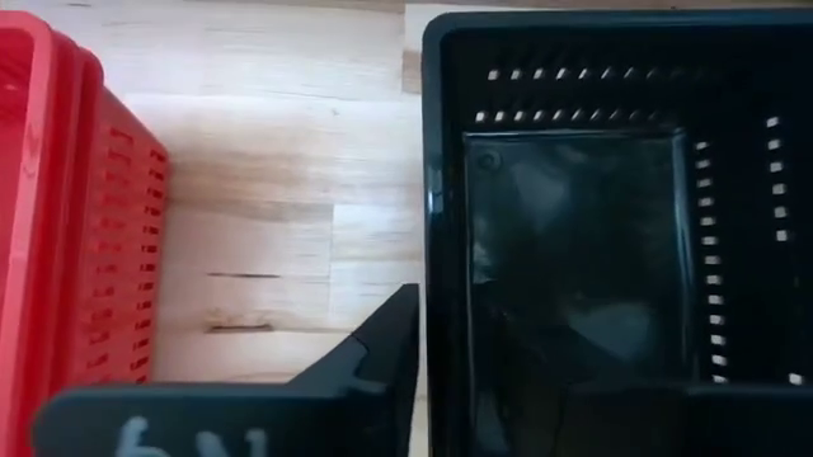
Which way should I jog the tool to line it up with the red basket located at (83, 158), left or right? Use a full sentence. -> Aligning the TCP with the red basket located at (83, 158) requires a shift to the left.
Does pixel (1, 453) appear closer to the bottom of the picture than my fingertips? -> Yes.
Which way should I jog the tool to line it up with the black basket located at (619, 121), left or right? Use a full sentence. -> Aligning the TCP with the black basket located at (619, 121) requires a shift to the right.
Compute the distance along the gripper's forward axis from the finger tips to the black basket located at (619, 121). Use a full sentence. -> Measured along the approach axis, the fingertips are short of the black basket located at (619, 121) by 2.4 inches.
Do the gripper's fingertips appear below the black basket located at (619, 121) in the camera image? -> Yes.
